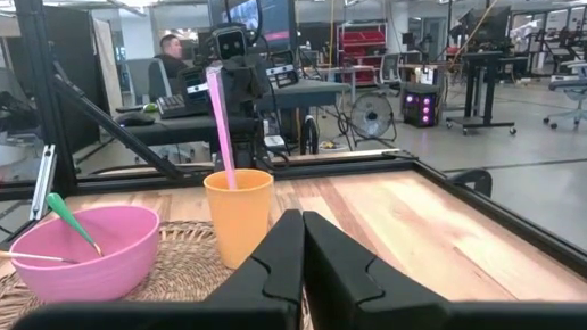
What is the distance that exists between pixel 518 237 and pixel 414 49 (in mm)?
5599

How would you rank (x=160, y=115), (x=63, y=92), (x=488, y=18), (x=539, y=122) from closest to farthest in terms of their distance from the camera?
(x=63, y=92) → (x=160, y=115) → (x=488, y=18) → (x=539, y=122)

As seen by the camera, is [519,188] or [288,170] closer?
[288,170]

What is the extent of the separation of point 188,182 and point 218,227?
0.340 metres

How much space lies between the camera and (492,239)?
0.511m

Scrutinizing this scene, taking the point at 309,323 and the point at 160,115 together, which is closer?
the point at 309,323

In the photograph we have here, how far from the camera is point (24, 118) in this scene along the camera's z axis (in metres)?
0.818

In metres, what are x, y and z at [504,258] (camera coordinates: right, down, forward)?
(0.253, 0.113, 0.464)

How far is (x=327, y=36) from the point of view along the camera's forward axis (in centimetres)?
546.0

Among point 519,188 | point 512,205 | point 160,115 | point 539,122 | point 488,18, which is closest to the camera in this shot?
point 160,115

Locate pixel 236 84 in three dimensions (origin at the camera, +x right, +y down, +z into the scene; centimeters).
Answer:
(-8.6, -11.8, 54.1)

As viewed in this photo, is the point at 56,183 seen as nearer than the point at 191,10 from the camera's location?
Yes

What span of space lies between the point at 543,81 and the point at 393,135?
2.954 metres

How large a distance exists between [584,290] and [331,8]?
5440mm

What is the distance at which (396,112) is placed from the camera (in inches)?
231.94

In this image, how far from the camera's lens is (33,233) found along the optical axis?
383mm

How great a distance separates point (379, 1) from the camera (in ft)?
18.087

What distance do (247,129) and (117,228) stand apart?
13.40 inches

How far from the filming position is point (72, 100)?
67.2 cm

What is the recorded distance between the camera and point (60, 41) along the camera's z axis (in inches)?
132.02

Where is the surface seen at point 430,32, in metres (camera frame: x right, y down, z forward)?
(1.991, -1.938, 5.539)

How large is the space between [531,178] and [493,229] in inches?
130.64

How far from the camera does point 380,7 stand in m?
5.549
